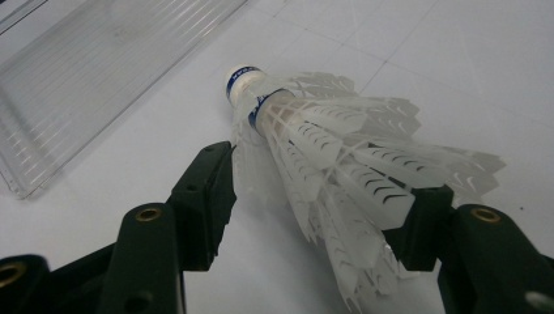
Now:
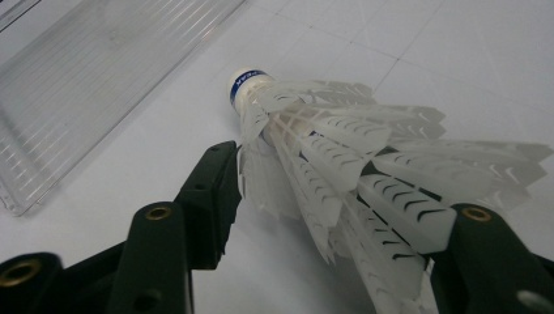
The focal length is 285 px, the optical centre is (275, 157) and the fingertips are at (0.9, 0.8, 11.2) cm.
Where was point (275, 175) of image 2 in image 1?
[265, 162]
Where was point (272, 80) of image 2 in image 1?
[265, 75]
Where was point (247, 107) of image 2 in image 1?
[241, 100]
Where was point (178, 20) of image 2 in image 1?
[181, 19]
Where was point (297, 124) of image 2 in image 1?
[286, 114]
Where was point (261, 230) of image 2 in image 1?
[250, 215]
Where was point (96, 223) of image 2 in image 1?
[96, 207]
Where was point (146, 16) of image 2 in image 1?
[151, 14]
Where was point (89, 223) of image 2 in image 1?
[89, 207]
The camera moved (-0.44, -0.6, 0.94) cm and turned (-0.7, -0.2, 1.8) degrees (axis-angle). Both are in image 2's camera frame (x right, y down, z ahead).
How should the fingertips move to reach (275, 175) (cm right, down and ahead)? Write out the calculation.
In image 1: (265, 162)
Lens distortion: small
With the camera's turn undone = (265, 162) rotated by (0.7, 0.2, -1.8) degrees = (266, 159)
Parallax in y = 159 - 175 = -16 px
Pixels from centre = 159 - 157 = 2 px
Depth = (focal length * move down - pixels from centre * move ahead) / parallax = (285 * (-0.6) - 2 * 0.94) / (-16) = (-171 - 1.88) / (-16) = -172.88 / (-16) = 10.8 cm
Right of the camera = (x - centre x) * depth / focal length = (275 - 275) * 10.8 / 285 = 0.0 cm
Down from the camera = (y - centre y) * depth / focal length = (175 - 157) * 10.8 / 285 = 0.7 cm
Offset = (right, down, depth) - fingertips = (0.0, 0.7, 10.8) - (0.9, 0.8, 11.2) = (-0.9, -0.1, -0.4) cm
Between the fingers? yes
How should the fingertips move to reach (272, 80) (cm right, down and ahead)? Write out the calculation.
In image 1: (265, 75)
Lens distortion: small
With the camera's turn undone = (265, 75) rotated by (0.7, 0.2, -1.8) degrees = (263, 72)
Parallax in x = 263 - 272 = -9 px, too small to triangulate
Estimated depth ~ 14.1 cm
Right of the camera = (x - centre x) * depth / focal length = (272 - 275) * 14.1 / 285 = -0.1 cm
Down from the camera = (y - centre y) * depth / focal length = (80 - 157) * 14.1 / 285 = -3.8 cm
Offset = (right, down, depth) - fingertips = (-0.1, -3.8, 14.1) - (0.9, 0.8, 11.2) = (-1.0, -4.6, 2.9) cm
Between the fingers? no
